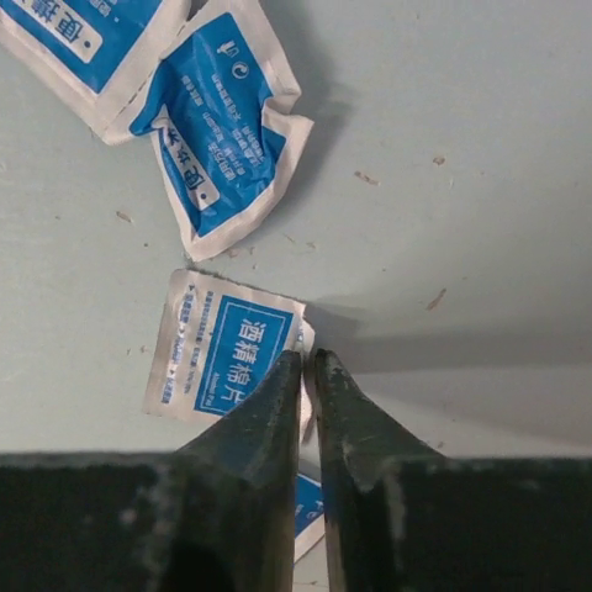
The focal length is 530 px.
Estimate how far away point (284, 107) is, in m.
0.116
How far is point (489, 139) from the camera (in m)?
0.121
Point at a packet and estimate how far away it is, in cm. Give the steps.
Pixel: (222, 93)
Edge pixels: (174, 44), (271, 209)
Apparent size = √((271 - 174)² + (209 - 44)²) = 191 px
Actual size ≈ 4.1 cm
Depth = focal length × actual size / apparent size = 530 × 4.1 / 191 = 11.4 cm
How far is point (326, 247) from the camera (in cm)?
13.6
